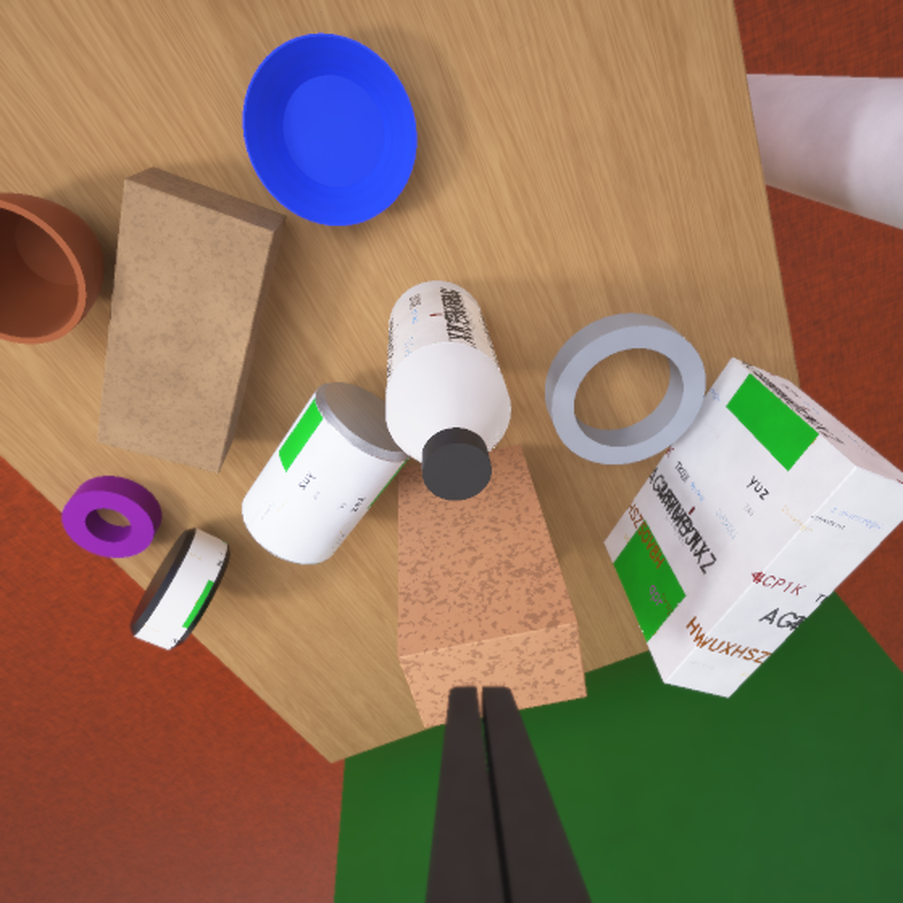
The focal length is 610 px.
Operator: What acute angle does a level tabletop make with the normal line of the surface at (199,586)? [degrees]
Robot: Roughly 36 deg
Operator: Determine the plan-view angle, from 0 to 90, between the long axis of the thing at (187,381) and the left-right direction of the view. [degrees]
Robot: Roughly 69 deg
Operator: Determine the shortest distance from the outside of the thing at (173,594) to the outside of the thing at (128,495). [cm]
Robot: Roughly 1.6 cm
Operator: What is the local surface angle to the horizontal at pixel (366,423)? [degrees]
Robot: Roughly 90 deg
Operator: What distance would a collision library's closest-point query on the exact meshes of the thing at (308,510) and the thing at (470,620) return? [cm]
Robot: Roughly 1.5 cm
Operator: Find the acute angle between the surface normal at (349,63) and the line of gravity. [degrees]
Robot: Roughly 47 deg
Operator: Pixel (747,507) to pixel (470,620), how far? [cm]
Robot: Roughly 18.9 cm
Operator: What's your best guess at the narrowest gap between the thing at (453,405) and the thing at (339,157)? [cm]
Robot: Roughly 5.2 cm
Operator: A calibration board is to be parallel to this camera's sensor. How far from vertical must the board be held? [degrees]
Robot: Roughly 58 deg
